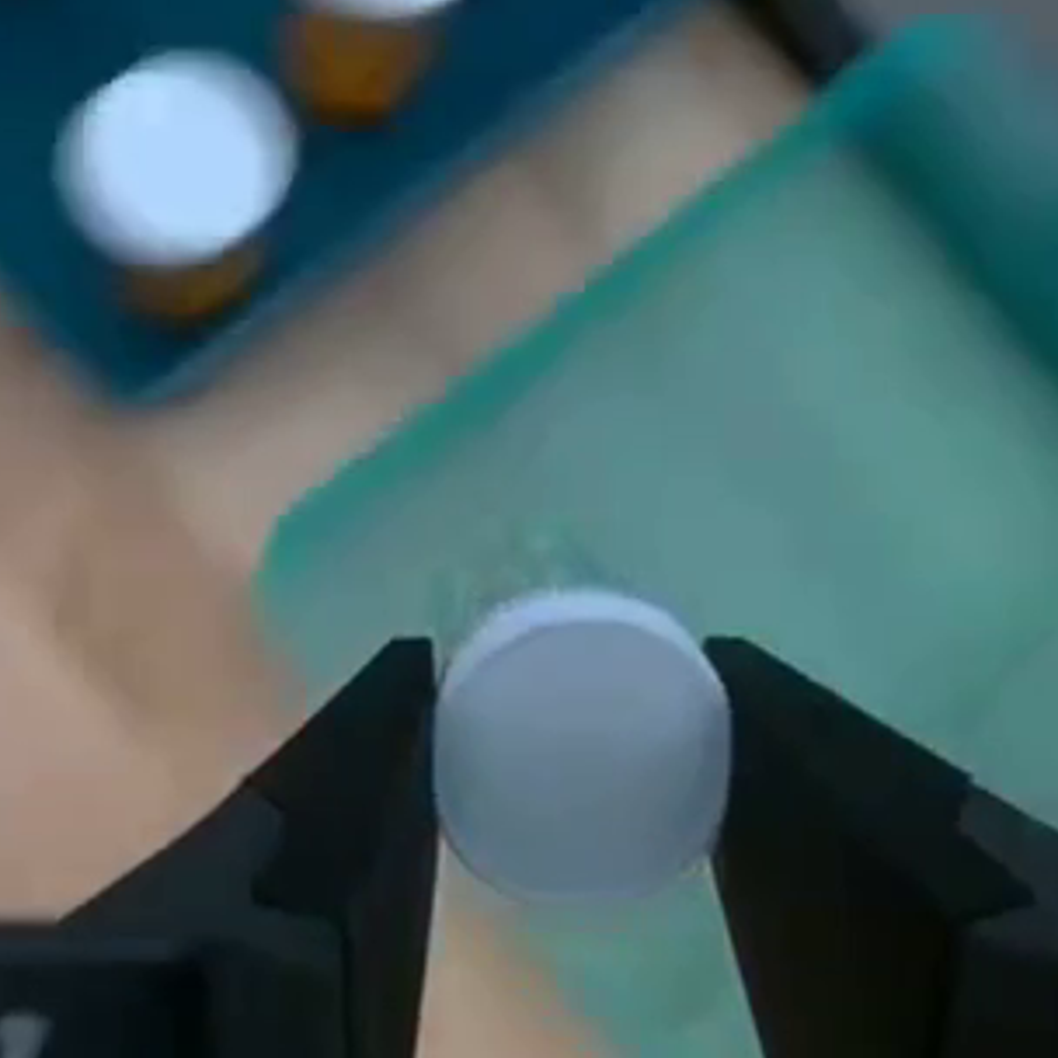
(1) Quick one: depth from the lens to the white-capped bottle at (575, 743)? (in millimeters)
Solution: That's 92 millimeters.
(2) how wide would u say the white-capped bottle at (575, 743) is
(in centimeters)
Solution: Somewhere near 2.4 centimeters.
